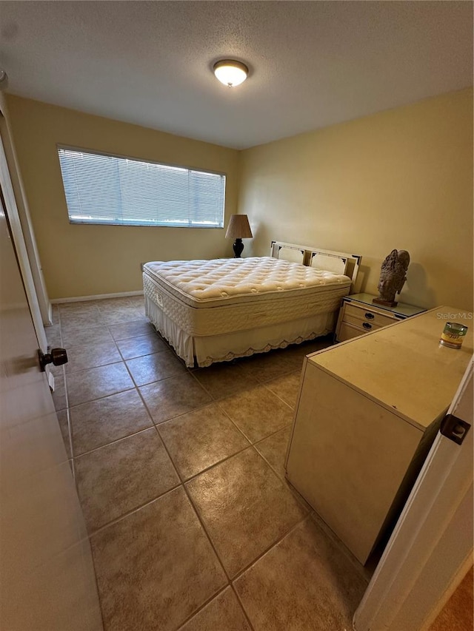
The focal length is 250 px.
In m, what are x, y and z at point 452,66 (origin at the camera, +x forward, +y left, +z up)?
(1.78, -1.52, 1.76)

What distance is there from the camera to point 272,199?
13.1ft

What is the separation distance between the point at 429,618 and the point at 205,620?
0.71 meters

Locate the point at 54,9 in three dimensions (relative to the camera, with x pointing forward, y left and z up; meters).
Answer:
(1.52, 1.09, 1.83)

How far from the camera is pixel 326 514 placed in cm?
117

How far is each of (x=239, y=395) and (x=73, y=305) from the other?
2.92m

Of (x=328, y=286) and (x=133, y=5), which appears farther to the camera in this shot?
(x=328, y=286)

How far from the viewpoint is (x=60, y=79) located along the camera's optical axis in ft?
7.58

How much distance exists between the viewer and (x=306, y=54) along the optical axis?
178 cm

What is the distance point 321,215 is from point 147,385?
2920 millimetres

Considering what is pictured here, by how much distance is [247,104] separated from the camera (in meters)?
2.62

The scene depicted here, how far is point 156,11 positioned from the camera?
149 cm

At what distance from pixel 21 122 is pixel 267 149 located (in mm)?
3108

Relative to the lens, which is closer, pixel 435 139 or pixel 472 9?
pixel 472 9

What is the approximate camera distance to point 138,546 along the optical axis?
1.07 meters

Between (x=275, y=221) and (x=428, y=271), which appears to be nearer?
(x=428, y=271)

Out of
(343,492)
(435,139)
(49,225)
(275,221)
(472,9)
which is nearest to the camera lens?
(343,492)

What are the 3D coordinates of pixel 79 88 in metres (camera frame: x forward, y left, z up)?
(2.46, 1.53, 2.21)

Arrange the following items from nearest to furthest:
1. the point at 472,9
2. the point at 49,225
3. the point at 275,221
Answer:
the point at 472,9, the point at 49,225, the point at 275,221

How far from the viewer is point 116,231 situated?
3740 millimetres

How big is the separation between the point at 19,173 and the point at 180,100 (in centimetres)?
194

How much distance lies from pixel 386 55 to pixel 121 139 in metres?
3.12

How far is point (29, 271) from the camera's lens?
2.37 metres
